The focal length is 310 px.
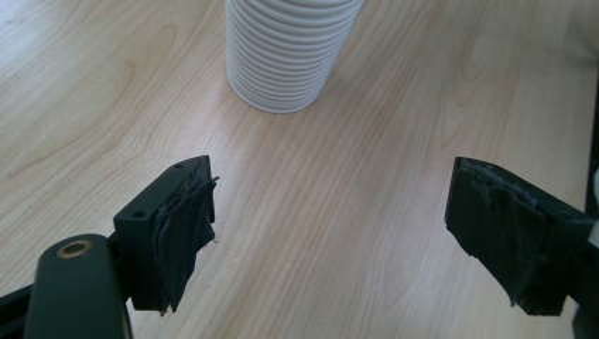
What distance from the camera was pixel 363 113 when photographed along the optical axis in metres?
0.232

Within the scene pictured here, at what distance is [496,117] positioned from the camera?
0.259 metres

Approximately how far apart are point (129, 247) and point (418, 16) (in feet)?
1.025

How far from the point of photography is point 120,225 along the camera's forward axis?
0.060 meters

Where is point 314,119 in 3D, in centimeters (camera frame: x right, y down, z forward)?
(1.2, -3.6, 22.1)

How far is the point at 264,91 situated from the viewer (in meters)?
0.193

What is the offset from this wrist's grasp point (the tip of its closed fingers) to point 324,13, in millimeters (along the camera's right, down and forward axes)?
(1, -77, 25)

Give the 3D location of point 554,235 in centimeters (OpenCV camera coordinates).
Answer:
(5.3, 1.4, 6.2)

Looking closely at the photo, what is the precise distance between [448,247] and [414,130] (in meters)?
0.089

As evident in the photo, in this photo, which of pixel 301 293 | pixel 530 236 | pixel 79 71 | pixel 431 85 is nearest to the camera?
pixel 530 236

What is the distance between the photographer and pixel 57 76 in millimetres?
193

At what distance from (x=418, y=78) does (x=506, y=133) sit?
87mm

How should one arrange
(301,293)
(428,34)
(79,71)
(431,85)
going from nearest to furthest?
(301,293)
(79,71)
(431,85)
(428,34)

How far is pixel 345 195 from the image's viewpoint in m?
0.204

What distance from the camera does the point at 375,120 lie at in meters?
0.231

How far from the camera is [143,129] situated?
192mm

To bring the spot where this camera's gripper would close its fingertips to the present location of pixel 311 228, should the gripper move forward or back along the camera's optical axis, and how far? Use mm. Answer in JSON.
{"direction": "forward", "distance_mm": 79}

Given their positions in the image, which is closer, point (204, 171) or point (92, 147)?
point (204, 171)

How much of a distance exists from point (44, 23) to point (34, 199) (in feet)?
0.408

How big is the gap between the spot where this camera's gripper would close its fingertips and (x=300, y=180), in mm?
90

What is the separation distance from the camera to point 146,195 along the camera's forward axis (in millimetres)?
67

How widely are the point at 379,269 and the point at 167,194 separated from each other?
0.517ft

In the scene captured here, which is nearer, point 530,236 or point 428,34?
point 530,236

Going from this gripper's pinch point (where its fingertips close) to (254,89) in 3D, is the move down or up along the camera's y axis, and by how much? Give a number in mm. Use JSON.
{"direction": "up", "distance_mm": 58}

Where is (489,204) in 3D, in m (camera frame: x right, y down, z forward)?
(0.047, 0.009, 0.075)

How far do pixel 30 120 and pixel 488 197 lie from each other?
0.768 ft

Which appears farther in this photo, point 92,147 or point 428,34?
point 428,34
